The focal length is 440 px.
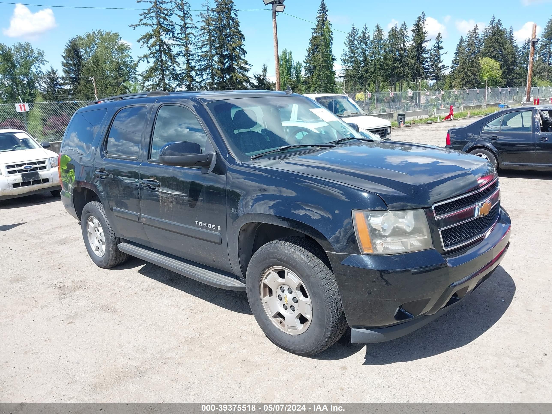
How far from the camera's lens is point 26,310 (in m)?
4.58

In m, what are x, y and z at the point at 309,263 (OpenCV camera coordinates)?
(0.23, 0.39, 3.06)

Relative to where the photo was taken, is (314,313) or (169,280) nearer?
(314,313)

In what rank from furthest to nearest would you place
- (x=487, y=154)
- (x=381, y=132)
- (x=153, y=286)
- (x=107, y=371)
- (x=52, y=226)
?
(x=381, y=132) > (x=487, y=154) > (x=52, y=226) > (x=153, y=286) > (x=107, y=371)

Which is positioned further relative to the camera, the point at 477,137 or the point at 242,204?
the point at 477,137

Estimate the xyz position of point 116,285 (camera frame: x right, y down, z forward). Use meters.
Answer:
(-1.84, 0.90, 5.09)

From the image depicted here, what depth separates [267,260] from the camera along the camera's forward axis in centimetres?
329

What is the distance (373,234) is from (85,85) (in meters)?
84.3

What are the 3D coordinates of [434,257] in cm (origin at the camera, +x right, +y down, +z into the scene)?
(103, 32, 286)

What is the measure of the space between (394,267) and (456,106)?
42610 mm

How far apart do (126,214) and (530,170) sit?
27.7 ft

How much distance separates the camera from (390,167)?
328cm

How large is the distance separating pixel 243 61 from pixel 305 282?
6306 centimetres

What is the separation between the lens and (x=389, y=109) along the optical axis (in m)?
34.0

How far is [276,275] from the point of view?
3.33 m

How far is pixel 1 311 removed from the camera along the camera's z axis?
459 centimetres

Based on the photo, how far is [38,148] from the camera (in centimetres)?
1120

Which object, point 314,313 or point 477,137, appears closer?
point 314,313

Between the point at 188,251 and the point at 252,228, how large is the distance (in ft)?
2.98

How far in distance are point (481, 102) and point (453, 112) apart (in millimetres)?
13113

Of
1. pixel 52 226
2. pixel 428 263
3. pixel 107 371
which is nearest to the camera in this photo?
pixel 428 263

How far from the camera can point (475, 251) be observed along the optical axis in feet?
10.3

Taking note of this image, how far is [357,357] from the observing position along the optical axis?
3.32m
